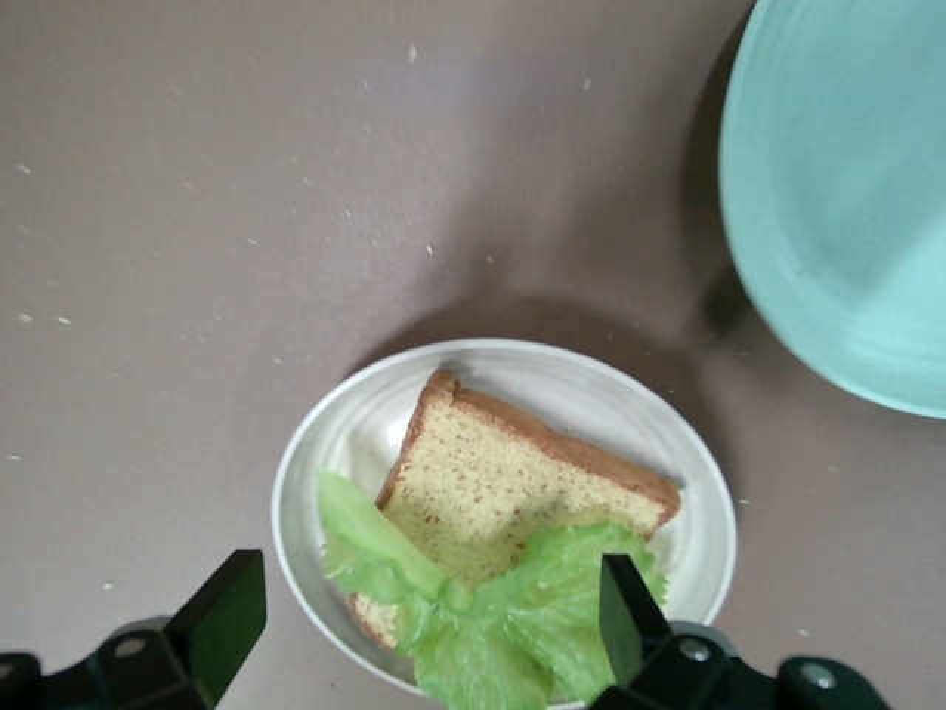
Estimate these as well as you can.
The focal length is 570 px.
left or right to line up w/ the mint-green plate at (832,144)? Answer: For alignment with the mint-green plate at (832,144), the direction of travel is right.
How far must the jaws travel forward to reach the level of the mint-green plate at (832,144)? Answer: The remaining forward travel before the fingers are even with the mint-green plate at (832,144) is 4.2 centimetres.
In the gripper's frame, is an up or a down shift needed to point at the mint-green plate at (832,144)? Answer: For pointing at the mint-green plate at (832,144), the required vertical shift in the end effector's frame is up.
